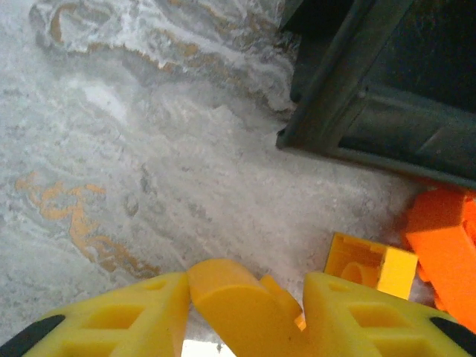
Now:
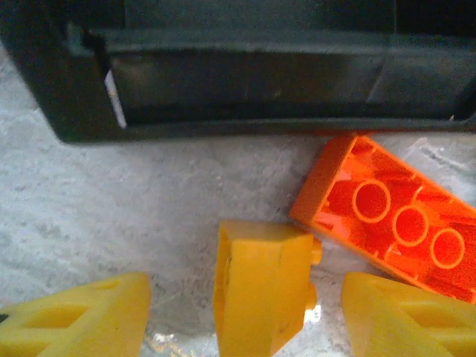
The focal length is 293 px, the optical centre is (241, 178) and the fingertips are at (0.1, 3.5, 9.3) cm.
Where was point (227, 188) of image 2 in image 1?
[338, 210]
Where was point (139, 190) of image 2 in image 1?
[275, 195]
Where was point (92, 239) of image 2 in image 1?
[229, 227]
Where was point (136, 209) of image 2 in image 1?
[269, 210]
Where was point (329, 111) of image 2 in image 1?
[458, 172]
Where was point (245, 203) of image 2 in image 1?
[349, 226]
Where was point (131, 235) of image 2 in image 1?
[259, 231]
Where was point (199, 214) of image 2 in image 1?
[314, 226]
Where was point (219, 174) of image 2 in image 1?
[335, 197]
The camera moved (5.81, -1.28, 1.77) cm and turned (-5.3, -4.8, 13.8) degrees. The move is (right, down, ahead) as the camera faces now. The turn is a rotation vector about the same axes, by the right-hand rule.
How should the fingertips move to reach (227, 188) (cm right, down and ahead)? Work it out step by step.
Same point in image 1: (338, 210)
Lens distortion: small
Corrected for the turn = (338, 210) rotated by (5.3, 4.8, -13.8) degrees = (367, 156)
Shift in x = 367 − 227 = 140 px
Pixels from centre = 367 − 241 = 126 px
Depth = (focal length × move right − pixels from centre × move ahead) ÷ shift = (293 × 5.81 − 126 × 1.77) ÷ 140 = (1702.33 − 223.02) ÷ 140 = 1479.31 ÷ 140 = 10.6 cm
Right of the camera = (x − centre x) × depth ÷ focal length = (227 − 241) × 10.6 ÷ 293 = -0.5 cm
Down from the camera = (y − centre y) × depth ÷ focal length = (188 − 178) × 10.6 ÷ 293 = 0.4 cm
Offset = (right, down, depth) − fingertips = (-0.5, 0.4, 10.6) − (0.1, 3.5, 9.3) = (-0.6, -3.1, 1.3) cm
Between the fingers? no
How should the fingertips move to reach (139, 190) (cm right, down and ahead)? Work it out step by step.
Same point in image 1: (275, 195)
Lens distortion: small
Corrected for the turn = (275, 195) rotated by (5.3, 4.8, -13.8) degrees = (300, 156)
Shift in x = 300 − 139 = 161 px
Pixels from centre = 300 − 241 = 59 px
Depth = (focal length × move right − pixels from centre × move ahead) ÷ shift = (293 × 5.81 − 59 × 1.77) ÷ 161 = (1702.33 − 104.43) ÷ 161 = 1597.9 ÷ 161 = 9.9 cm
Right of the camera = (x − centre x) × depth ÷ focal length = (139 − 241) × 9.9 ÷ 293 = -3.4 cm
Down from the camera = (y − centre y) × depth ÷ focal length = (190 − 178) × 9.9 ÷ 293 = 0.4 cm
Offset = (right, down, depth) − fingertips = (-3.4, 0.4, 9.9) − (0.1, 3.5, 9.3) = (-3.5, -3.1, 0.6) cm
Between the fingers? no
